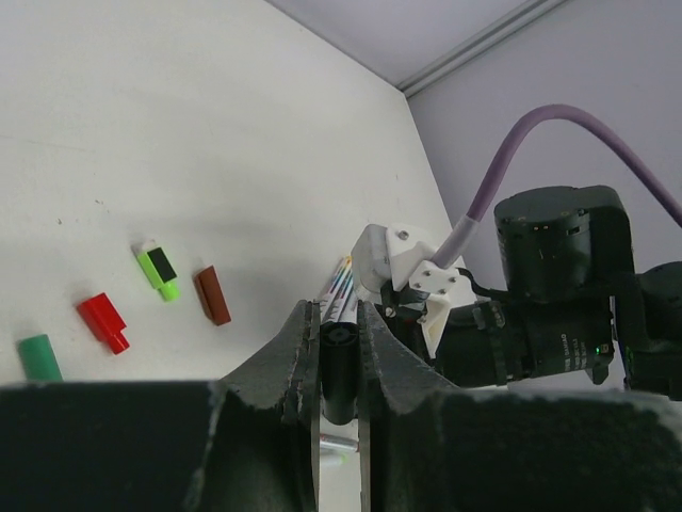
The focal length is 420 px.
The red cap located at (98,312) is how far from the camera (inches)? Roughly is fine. 9
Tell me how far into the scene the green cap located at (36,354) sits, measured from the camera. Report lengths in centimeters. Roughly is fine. 20
